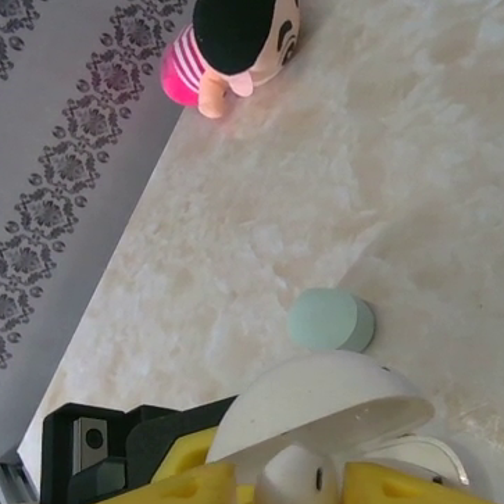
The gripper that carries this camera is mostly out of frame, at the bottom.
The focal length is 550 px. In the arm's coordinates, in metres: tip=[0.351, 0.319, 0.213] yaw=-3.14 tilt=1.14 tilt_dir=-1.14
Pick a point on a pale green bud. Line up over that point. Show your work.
Pale green bud: pixel (331, 320)
Spot straight below the gripper: (295, 489)
Error right in the image ≈ -0.121 m (measured in the arm's xy plane; from this camera angle, the point appears right of the landing spot)
Error up in the image ≈ 0.133 m
Image right, in the arm's axes = (cos(yaw), sin(yaw)) = (cos(-3.14), sin(-3.14)) = (-1.000, -0.002)
Image up, in the arm's axes = (-sin(yaw), cos(yaw)) = (0.002, -1.000)
Move = error right × image right + error up × image up = -0.121 × (-1.000, -0.002) + 0.133 × (0.002, -1.000) = (0.121, -0.133) m
New position = tip + move = (0.351, 0.319) + (0.121, -0.133) = (0.472, 0.186) m
Length of the move = √(0.121² + (-0.133)²) = 0.180 m
Lined up before moving (within 0.02 m)? 0.180 ≥ 0.02, so no
